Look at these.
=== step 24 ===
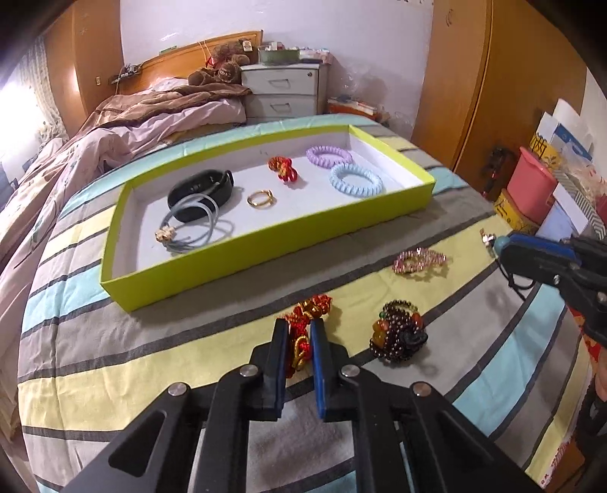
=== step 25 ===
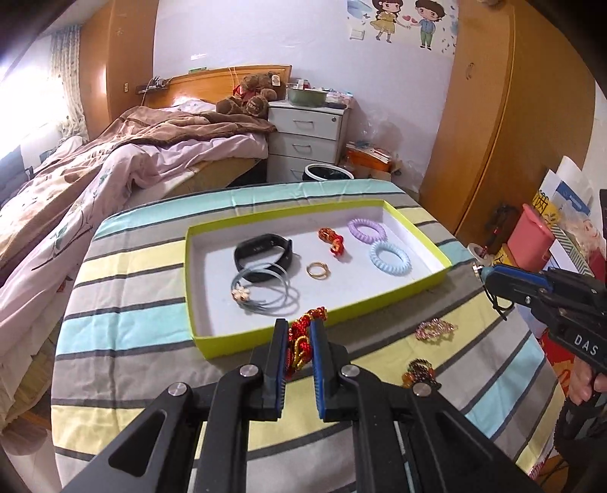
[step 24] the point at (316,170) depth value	24 centimetres.
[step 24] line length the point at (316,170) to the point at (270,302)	16 centimetres.
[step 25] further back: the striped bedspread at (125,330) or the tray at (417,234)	The tray.
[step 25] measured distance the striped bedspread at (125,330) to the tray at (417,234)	36 centimetres.
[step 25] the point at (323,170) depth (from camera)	115 centimetres.
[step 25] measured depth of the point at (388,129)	131 centimetres.
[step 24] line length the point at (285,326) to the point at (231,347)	4 centimetres.
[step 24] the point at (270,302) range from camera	14 centimetres.
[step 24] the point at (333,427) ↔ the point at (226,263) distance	11 centimetres.
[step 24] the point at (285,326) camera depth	11 centimetres.
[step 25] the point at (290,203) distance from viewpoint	36 centimetres.
